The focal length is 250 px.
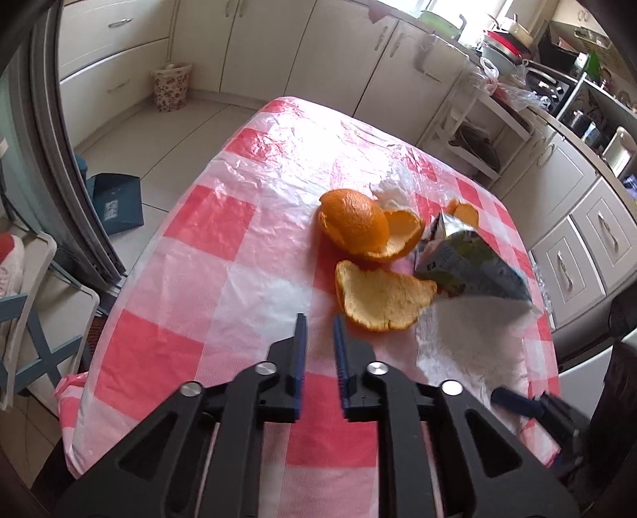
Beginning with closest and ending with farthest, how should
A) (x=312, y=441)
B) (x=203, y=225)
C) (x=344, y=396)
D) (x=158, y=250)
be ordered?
(x=344, y=396) → (x=312, y=441) → (x=158, y=250) → (x=203, y=225)

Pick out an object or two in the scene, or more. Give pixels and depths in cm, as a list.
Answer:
- crushed drink carton [470, 263]: 17.8 cm
- flat peel [384, 297]: 16.3 cm
- red-and-white checked tablecloth [207, 223]: 16.1 cm
- blue box [116, 199]: 58.6 cm
- domed peel [354, 221]: 17.1 cm
- small floral bin [171, 86]: 83.9 cm

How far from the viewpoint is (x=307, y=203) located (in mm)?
206

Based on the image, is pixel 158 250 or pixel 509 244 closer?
pixel 158 250

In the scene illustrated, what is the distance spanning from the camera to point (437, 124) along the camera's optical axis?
0.97 metres

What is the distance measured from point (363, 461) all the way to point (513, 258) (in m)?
0.36

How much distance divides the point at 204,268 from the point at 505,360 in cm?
28.4

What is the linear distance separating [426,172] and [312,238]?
0.25m

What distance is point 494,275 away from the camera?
0.17m

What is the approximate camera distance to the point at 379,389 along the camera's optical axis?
0.07m

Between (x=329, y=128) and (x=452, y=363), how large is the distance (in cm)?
31.3

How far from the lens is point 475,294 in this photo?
7.47 inches

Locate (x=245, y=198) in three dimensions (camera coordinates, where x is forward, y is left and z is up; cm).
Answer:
(18.6, 5.7, 4.8)

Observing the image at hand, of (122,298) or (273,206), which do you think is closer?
(122,298)

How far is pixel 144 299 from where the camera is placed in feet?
0.39

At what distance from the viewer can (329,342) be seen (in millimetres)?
144

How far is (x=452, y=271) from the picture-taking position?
19.0cm

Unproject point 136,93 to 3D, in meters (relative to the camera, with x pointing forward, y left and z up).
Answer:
(0.771, 0.914, 0.838)
